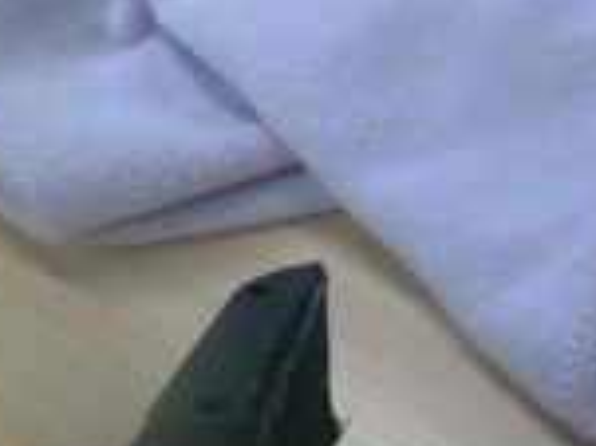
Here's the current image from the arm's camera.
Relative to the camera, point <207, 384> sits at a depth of 7.9 cm.
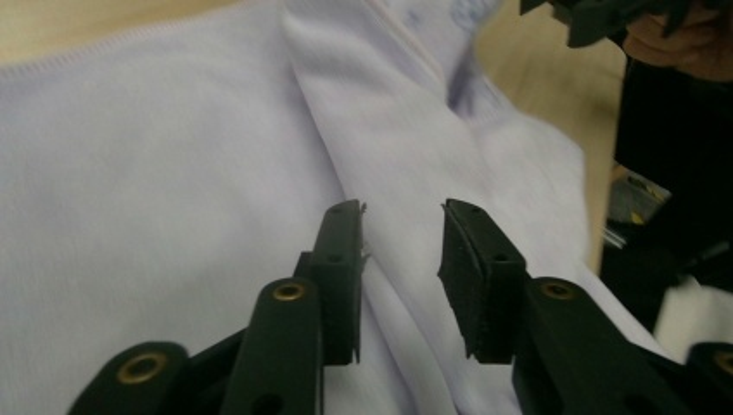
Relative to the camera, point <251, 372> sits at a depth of 5.1 cm.
